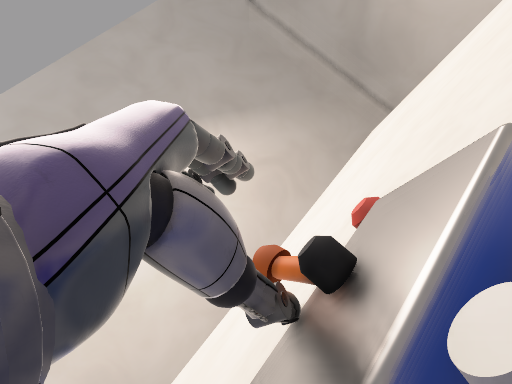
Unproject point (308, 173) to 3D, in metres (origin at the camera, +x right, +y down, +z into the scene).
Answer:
(0.364, -0.128, 2.167)

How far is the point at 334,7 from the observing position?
7.250ft

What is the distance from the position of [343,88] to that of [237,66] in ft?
2.813

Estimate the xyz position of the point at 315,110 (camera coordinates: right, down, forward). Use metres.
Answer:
(0.451, -0.617, 2.370)

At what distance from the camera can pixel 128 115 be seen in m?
0.102

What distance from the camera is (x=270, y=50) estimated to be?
249.8 cm

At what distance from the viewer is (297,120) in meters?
2.307

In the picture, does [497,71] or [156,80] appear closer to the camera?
[497,71]

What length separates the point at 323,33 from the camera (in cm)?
241.1

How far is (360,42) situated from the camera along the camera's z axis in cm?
226.8

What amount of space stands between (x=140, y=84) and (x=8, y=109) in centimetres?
80.2

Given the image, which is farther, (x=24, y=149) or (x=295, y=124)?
(x=295, y=124)

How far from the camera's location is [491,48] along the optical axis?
0.473 meters

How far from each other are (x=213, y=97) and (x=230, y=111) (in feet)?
0.532

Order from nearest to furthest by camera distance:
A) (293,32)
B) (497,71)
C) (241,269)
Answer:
1. (241,269)
2. (497,71)
3. (293,32)

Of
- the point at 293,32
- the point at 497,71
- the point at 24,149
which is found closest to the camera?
the point at 24,149

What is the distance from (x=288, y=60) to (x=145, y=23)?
112.4 cm

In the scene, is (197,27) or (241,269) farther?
(197,27)

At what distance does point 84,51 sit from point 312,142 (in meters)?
1.722

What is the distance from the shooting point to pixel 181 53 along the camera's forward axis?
2327 millimetres

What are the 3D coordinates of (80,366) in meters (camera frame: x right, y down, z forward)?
(-0.868, 0.863, 1.547)

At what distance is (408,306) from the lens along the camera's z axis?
0.088 m

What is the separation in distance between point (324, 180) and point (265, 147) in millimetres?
469
